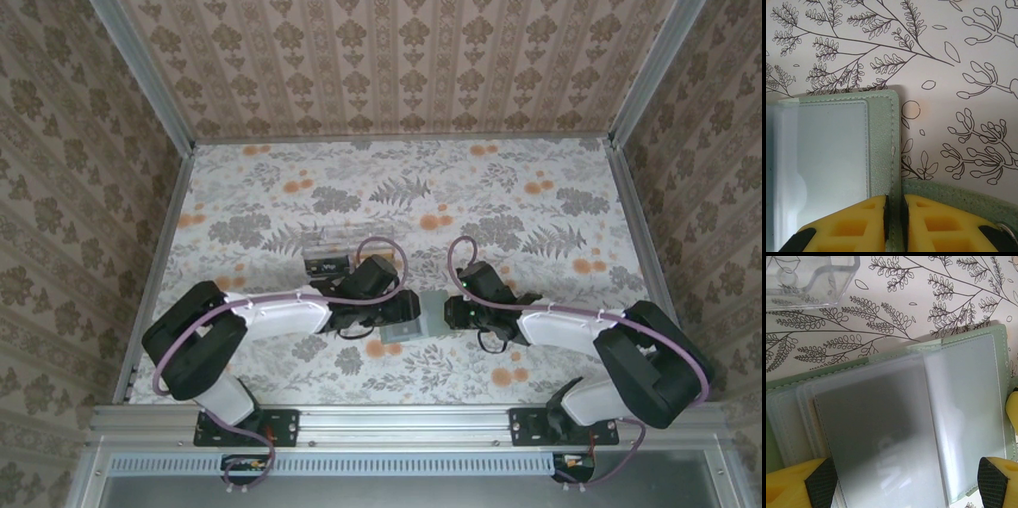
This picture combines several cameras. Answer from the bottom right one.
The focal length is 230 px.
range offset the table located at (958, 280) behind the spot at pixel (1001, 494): 0.06 metres.
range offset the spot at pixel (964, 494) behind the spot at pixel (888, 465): 0.04 metres.
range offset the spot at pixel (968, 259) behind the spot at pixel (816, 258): 0.04 metres.
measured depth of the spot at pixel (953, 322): 0.13 metres.
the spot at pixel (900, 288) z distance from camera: 0.12 metres.
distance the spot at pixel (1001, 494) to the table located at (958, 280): 0.12 metres.
